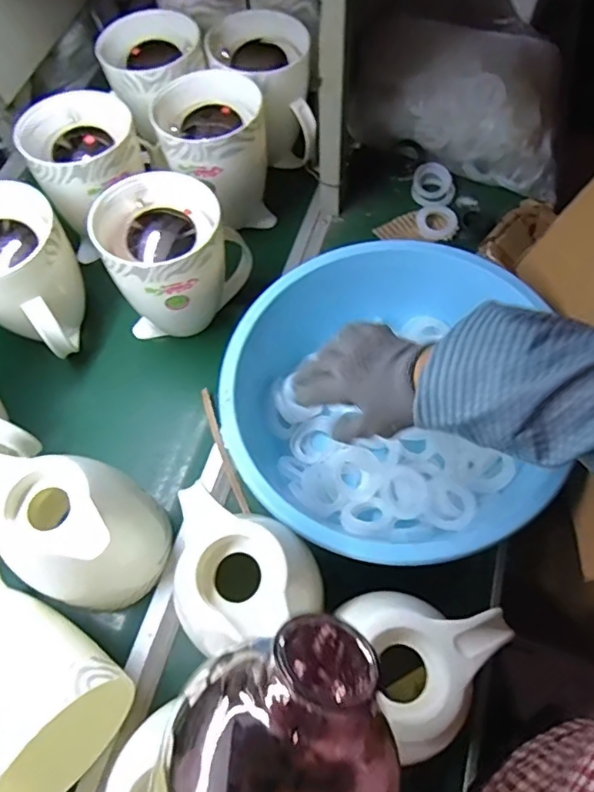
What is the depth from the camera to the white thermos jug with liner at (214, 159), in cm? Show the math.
Opposite edges: (232, 71), (233, 229)
Actual size across the line of sight: about 23.6 cm
Size in the image = sqrt((233 - 232)^2 + (229 - 71)^2) = 158 px
Focal length: about 540 px
Depth = focal length * actual size / size in the image = 540 * 23.6 / 158 = 80.7 cm
